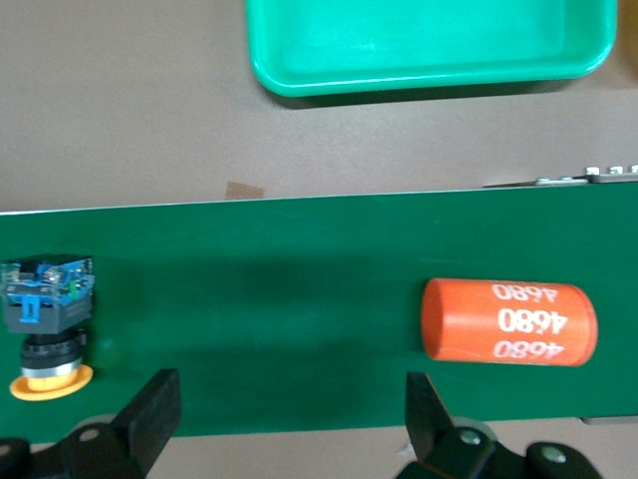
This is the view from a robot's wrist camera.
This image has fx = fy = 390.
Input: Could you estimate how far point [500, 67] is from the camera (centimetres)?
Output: Depth: 27.3 centimetres.
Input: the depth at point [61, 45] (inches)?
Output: Roughly 11.3 inches from the viewpoint.
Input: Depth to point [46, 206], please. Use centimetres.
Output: 30.1 centimetres, roughly.
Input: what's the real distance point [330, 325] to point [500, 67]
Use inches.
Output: Just about 8.6 inches.
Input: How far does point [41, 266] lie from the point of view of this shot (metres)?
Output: 0.204 metres from the camera.
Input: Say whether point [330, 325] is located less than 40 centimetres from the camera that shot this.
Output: Yes
